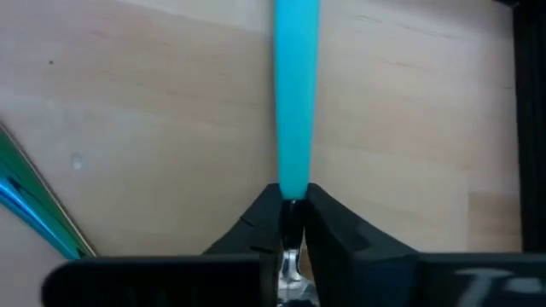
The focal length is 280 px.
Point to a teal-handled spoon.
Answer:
[295, 111]

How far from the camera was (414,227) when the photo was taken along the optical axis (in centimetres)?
10.3

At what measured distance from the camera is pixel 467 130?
11.2 cm

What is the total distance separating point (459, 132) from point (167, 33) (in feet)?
0.378

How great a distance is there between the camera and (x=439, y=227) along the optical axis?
10.5 centimetres

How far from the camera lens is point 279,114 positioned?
8.5 cm

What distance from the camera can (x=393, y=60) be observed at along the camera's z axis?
0.352ft

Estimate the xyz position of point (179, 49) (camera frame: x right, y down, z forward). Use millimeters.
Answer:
(-30, -33, 89)

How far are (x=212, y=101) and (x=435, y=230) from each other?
9.4cm

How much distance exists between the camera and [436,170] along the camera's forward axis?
0.107 meters

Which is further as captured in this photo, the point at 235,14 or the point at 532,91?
the point at 532,91

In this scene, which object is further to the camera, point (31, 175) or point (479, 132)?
point (479, 132)

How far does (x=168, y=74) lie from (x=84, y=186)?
0.134 feet

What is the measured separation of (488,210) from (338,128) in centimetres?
7.2

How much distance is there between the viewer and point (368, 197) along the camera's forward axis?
100 millimetres

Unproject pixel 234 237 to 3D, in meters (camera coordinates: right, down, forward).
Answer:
(-0.009, 0.020, 0.066)

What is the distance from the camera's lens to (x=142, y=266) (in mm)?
35
